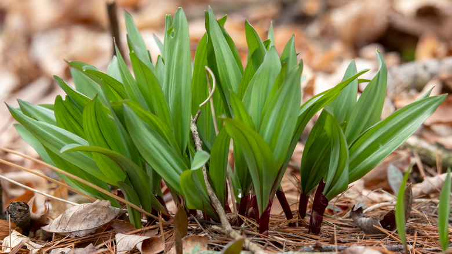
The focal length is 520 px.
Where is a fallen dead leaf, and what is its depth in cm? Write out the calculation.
Pixel: (83, 219)
Edge pixels: (43, 229), (120, 209)
Size in pixels = √((120 - 43)² + (229 - 209)²) = 80 px
Physical size ≈ 8.8 cm
Distance = focal length × physical size / size in pixels = 520 × 8.8 / 80 = 57.2 cm
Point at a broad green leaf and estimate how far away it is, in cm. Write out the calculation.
Pixel: (178, 76)
Edge pixels: (176, 11), (181, 153)
Size in pixels = √((181 - 176)² + (153 - 11)²) = 142 px
Physical size ≈ 14.9 cm
Distance = focal length × physical size / size in pixels = 520 × 14.9 / 142 = 54.6 cm
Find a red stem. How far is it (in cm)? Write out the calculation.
Pixel: (318, 210)
Edge pixels: (314, 233), (323, 180)
Size in pixels = √((323 - 314)² + (233 - 180)²) = 54 px
Physical size ≈ 5.9 cm
Distance = focal length × physical size / size in pixels = 520 × 5.9 / 54 = 56.8 cm
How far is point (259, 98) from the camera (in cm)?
51.7
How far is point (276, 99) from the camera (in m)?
0.491
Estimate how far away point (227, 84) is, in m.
0.566
